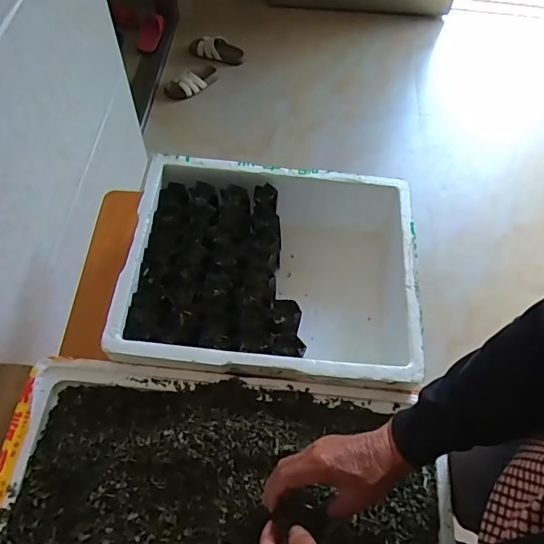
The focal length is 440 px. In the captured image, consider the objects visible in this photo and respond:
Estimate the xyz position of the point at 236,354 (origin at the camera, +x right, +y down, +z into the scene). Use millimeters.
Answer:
(-50, 116, 623)

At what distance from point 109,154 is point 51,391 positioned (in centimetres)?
78.4

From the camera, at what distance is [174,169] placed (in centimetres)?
76.3

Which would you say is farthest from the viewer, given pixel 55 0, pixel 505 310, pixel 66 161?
pixel 505 310

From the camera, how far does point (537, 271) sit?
4.908ft

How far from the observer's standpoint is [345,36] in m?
1.892

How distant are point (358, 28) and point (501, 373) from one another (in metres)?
1.920

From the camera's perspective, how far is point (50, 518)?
0.568 metres

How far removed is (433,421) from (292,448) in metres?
0.217

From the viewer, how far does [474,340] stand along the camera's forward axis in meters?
1.361

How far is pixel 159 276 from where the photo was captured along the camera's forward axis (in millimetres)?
688

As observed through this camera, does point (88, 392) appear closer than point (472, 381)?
No

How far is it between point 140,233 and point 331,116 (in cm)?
129.7

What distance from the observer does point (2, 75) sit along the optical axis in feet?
2.426

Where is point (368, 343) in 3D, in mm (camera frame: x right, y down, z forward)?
(171, 128, 786)

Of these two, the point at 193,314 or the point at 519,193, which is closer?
the point at 193,314

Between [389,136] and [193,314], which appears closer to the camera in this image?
[193,314]

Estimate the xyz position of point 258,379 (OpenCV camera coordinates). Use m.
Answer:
(-0.019, 0.157, 0.647)

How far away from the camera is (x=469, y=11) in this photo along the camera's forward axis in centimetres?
217.9

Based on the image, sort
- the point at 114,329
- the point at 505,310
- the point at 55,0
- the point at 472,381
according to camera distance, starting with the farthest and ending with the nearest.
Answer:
1. the point at 505,310
2. the point at 55,0
3. the point at 114,329
4. the point at 472,381

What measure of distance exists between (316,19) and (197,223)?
1.632m

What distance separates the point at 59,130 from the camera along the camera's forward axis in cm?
93.3

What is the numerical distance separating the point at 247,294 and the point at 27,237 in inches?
18.66
